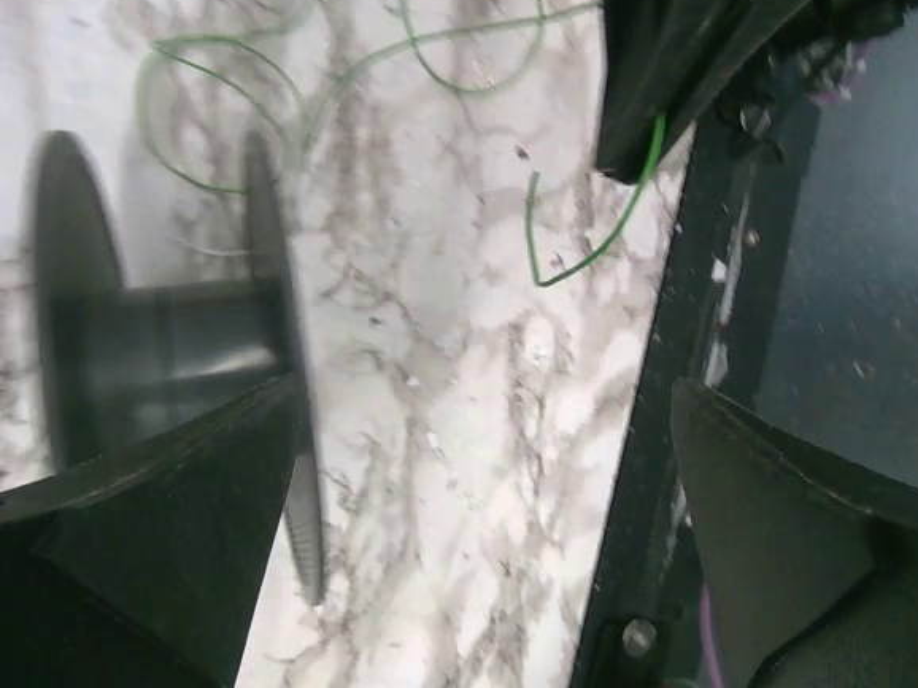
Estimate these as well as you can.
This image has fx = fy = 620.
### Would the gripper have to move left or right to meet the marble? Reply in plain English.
From what I can see, left.

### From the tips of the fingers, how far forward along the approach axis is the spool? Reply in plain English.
1.8 inches more.

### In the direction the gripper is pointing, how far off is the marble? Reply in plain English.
Approx. 6.0 inches.

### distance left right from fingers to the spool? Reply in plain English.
For the spool: 5.0 inches to the left.

